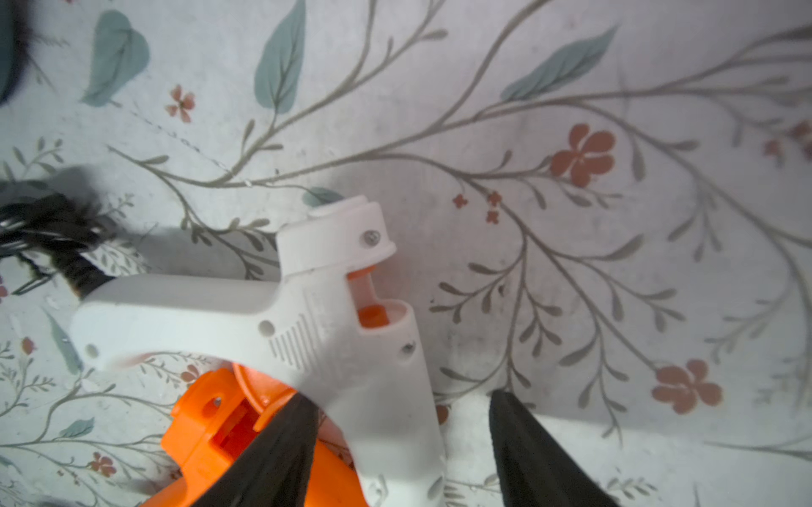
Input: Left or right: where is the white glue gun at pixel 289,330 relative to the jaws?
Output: Left.
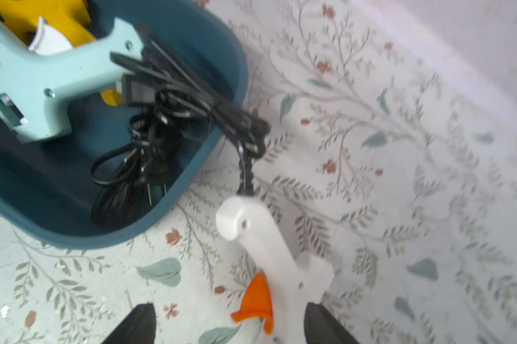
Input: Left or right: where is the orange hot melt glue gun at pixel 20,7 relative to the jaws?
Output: Left.
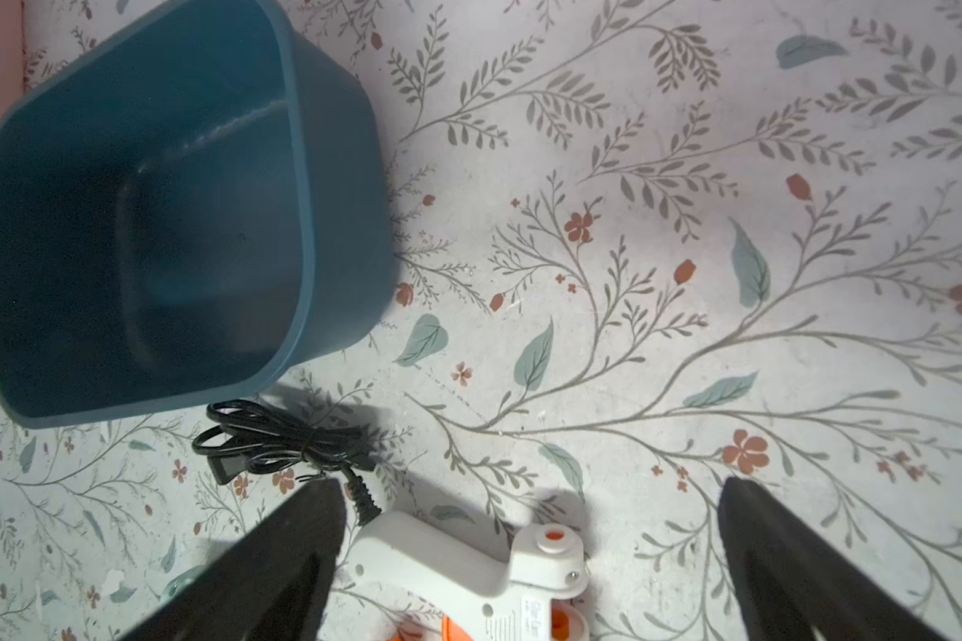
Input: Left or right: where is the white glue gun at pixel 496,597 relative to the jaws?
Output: Left.
